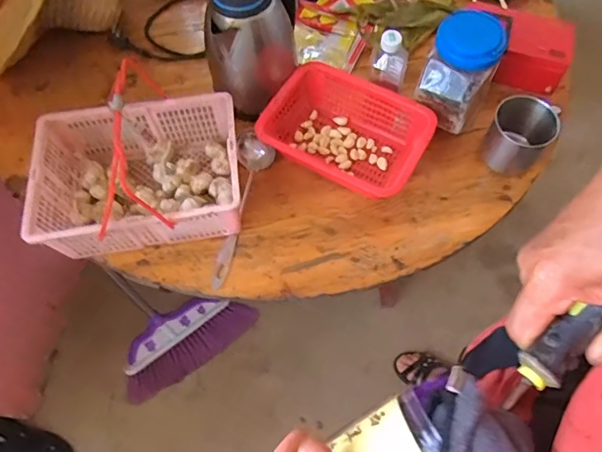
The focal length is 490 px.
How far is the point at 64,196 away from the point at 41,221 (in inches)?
2.74

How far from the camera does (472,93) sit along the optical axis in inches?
29.07

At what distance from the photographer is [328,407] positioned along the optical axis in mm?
1307

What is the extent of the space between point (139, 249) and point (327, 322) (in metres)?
0.706

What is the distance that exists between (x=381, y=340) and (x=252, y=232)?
0.744m

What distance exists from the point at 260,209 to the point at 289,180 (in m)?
0.070

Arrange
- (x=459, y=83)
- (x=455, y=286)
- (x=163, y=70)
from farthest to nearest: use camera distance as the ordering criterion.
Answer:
(x=455, y=286)
(x=163, y=70)
(x=459, y=83)

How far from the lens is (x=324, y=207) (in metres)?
0.806

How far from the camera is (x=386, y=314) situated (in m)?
1.389

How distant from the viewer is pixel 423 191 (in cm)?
80.5

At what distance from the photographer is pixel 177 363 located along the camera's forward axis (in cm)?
130.4

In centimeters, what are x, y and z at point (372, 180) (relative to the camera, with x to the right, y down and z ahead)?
(12.1, -7.7, 81.5)

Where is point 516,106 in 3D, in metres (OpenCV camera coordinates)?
(0.354, -0.197, 0.782)

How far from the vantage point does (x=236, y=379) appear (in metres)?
1.267

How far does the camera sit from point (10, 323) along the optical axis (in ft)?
3.839

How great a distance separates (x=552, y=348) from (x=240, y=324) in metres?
1.115

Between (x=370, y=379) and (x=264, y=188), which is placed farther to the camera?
(x=370, y=379)

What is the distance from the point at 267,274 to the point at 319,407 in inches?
26.81

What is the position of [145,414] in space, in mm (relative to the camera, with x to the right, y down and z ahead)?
(-391, 479, 1284)

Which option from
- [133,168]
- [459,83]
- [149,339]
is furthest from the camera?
[149,339]

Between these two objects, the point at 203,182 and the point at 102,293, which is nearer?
the point at 203,182

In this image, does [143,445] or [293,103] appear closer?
[293,103]

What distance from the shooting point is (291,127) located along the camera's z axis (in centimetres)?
86.2
